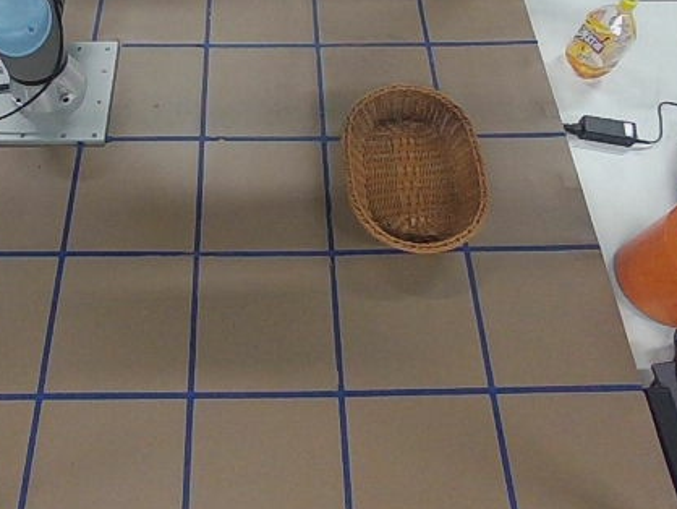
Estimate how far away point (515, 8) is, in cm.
134.7
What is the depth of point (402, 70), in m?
1.26
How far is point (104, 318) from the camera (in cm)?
100.8
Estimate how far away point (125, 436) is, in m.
0.92
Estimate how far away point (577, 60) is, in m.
1.33
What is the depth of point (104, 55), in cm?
127.3
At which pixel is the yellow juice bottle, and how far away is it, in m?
(598, 44), 1.269 m
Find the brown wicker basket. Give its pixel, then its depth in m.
(417, 167), 1.122 m
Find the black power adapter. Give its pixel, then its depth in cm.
(622, 133), 125.5 cm
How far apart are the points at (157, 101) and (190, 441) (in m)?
0.65
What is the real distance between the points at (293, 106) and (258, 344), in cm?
48.5
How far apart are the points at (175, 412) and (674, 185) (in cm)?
106.5
